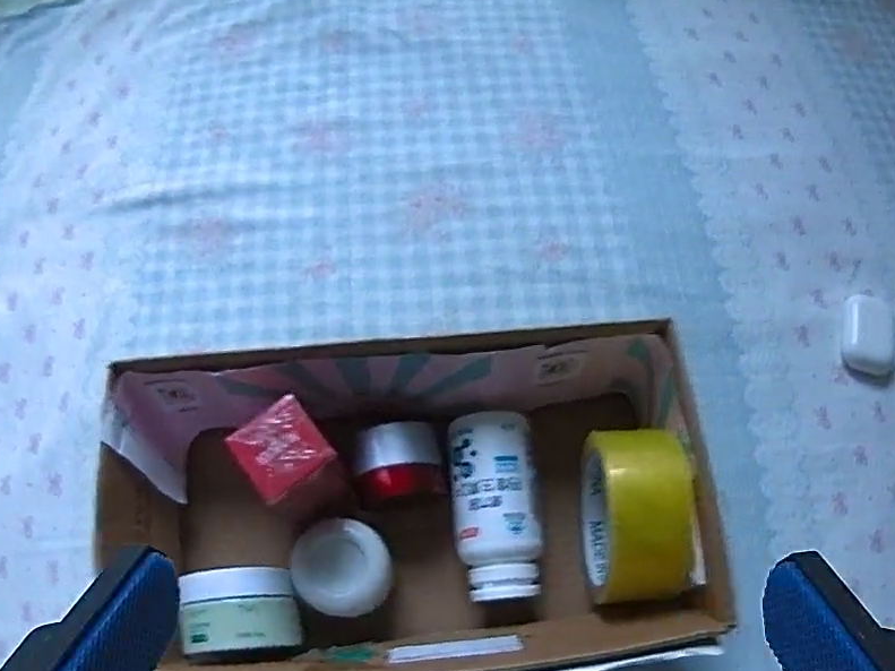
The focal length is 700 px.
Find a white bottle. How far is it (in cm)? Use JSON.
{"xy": [489, 446], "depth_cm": 39.1}
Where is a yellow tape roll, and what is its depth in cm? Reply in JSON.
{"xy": [634, 472], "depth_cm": 33.6}
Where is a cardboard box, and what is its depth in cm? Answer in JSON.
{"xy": [175, 492], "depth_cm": 39.5}
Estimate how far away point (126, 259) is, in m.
0.491
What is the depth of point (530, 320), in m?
0.468
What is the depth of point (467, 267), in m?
0.482
